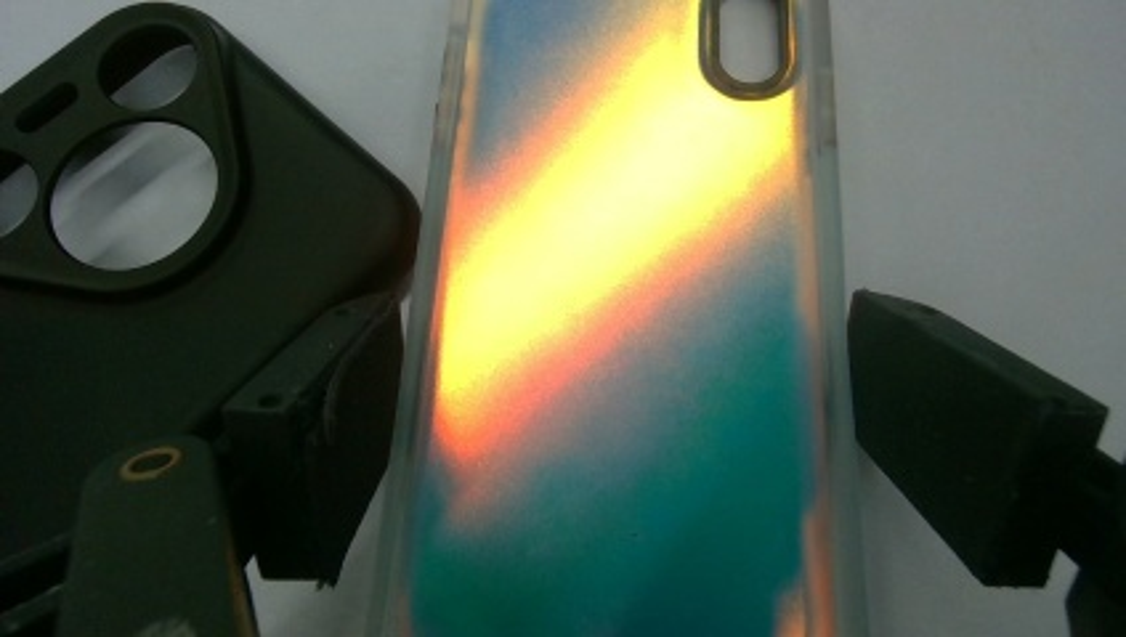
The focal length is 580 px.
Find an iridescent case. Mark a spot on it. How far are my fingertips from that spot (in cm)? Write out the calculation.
Where the fingertips would meet: at (614, 328), depth ≈ 11.2 cm
Iridescent case: at (622, 452), depth ≈ 8.7 cm
Ahead = object depth − fingertip depth = 8.7 − 11.2 = -2.5 cm
Right of the fingertips ≈ -0.1 cm
Down from the fingertips ≈ 1.8 cm
Distance = √(ahead² + right² + down²) = √((-2.5)² + (-0.1)² + 1.8²) = 3.1 cm
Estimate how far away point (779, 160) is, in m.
0.10
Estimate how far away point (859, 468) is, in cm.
8.6
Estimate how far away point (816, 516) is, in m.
0.08
